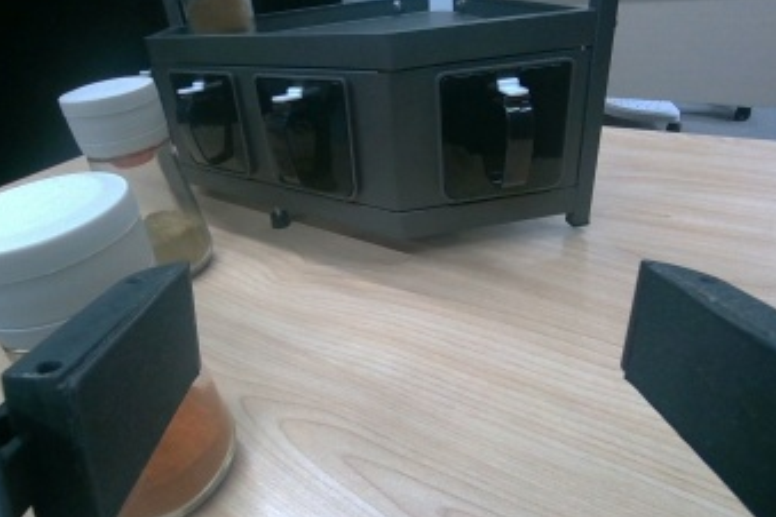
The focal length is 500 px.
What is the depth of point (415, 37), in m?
0.291
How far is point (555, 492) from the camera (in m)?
0.202
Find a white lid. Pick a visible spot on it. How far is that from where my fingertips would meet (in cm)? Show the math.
Where the fingertips would meet: at (407, 278), depth ≈ 11.2 cm
White lid: at (111, 108), depth ≈ 29.7 cm
Forward = object depth - fingertip depth = 29.7 - 11.2 = 18.5 cm
Right of the fingertips ≈ -16.3 cm
Down from the fingertips ≈ -9.1 cm
Straight-line distance = √(forward² + right² + down²) = √(18.5² + (-16.3)² + (-9.1)²) = 26.3 cm
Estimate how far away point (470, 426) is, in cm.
23.5
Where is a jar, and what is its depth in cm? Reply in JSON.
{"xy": [33, 250], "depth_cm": 13.8}
